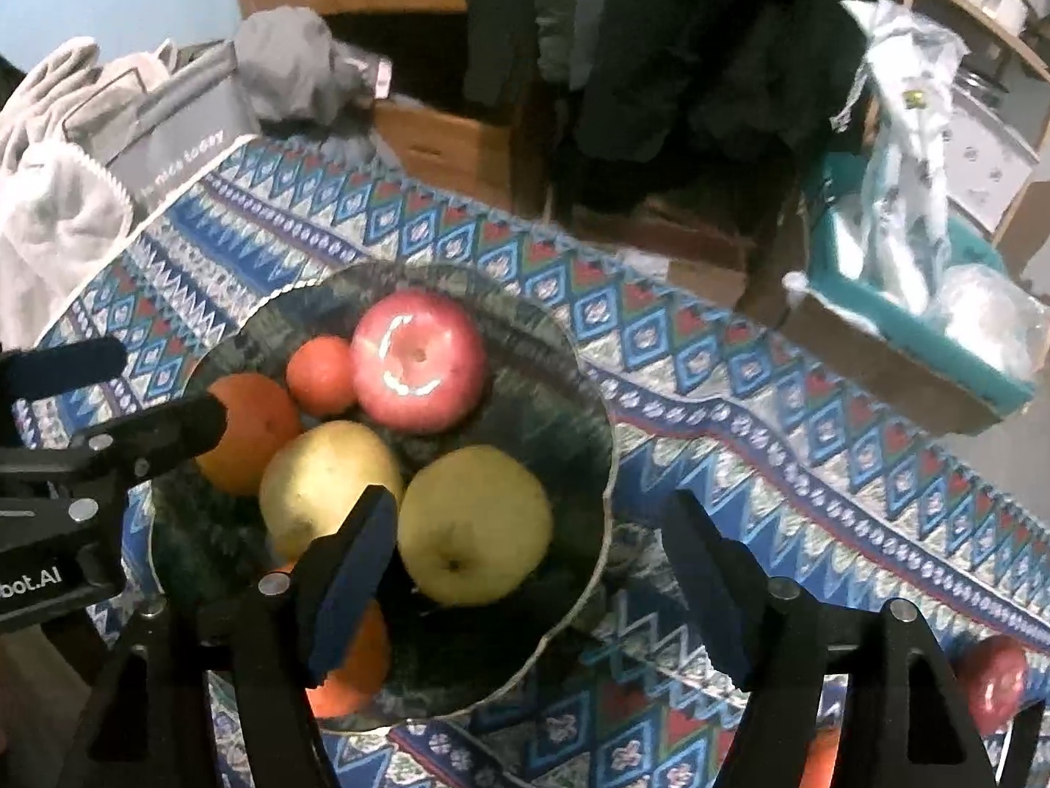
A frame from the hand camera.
To reach the red apple at pixel [420, 365], the dark patterned plate at pixel [584, 420] would have to move horizontally in the image, toward the left.
The side of the image the dark patterned plate at pixel [584, 420] must move toward to reach the yellow fruit at pixel [327, 486] is the left.
For the red apple at pixel [420, 365] versus the yellow fruit at pixel [327, 486] in the camera frame, the vertical direction is up.
Looking at the image, the red apple at pixel [420, 365] is positioned relative to the green-yellow mango at pixel [473, 526] in this vertical direction: up.
